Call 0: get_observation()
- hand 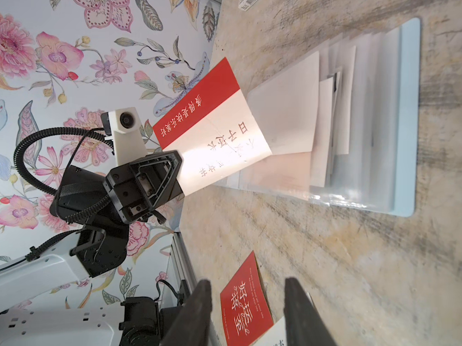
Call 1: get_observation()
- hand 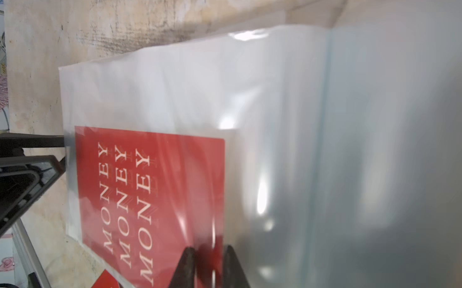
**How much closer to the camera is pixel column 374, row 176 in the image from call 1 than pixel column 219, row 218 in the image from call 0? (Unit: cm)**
41.3 cm

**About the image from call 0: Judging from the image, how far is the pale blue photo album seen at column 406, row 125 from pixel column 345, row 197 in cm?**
Around 6.9 cm

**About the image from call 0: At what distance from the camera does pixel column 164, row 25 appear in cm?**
Around 68.6 cm

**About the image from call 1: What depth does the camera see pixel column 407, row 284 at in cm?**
Around 7.2 cm

